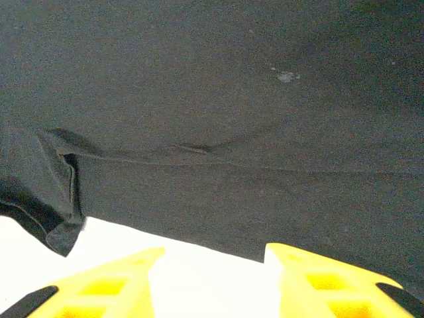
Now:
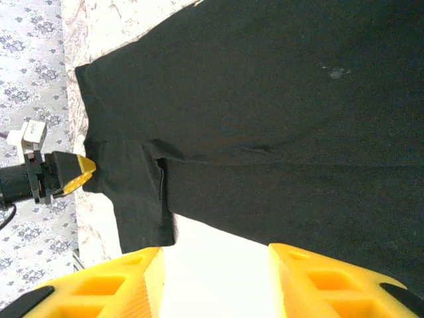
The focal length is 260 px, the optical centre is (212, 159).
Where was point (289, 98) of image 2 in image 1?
[234, 96]
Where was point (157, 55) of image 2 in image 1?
[55, 19]
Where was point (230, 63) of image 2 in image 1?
[162, 47]
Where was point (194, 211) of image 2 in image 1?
[118, 214]
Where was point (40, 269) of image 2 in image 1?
out of view
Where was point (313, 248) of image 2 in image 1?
[255, 247]
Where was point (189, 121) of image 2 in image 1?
[107, 111]
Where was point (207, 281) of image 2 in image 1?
hidden
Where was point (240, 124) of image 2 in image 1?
[176, 120]
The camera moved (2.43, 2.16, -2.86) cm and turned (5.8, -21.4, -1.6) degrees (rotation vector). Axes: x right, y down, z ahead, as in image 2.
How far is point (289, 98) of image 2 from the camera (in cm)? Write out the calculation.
Same point in image 1: (234, 96)
Lens distortion: small
Without the rotation = (234, 96) rotated by (-5.8, 21.4, 1.6) degrees = (340, 120)
Parallax in x = 340 - 289 = 51 px
Pixels from centre = 340 - 212 = 128 px
Depth = (focal length × move right - pixels from centre × move ahead) / parallax = (260 × 2.43 - 128 × (-2.86)) / 51 = (631.8 - (-366.08)) / 51 = 997.88 / 51 = 19.6 cm
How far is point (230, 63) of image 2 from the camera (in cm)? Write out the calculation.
Same point in image 1: (162, 47)
Lens distortion: small
Without the rotation = (162, 47) rotated by (-5.8, 21.4, 1.6) degrees = (263, 77)
Parallax in x = 263 - 230 = 33 px
Pixels from centre = 263 - 212 = 51 px
Depth = (focal length × move right - pixels from centre × move ahead) / parallax = (260 × 2.43 - 51 × (-2.86)) / 33 = (631.8 - (-145.86)) / 33 = 777.66 / 33 = 23.6 cm
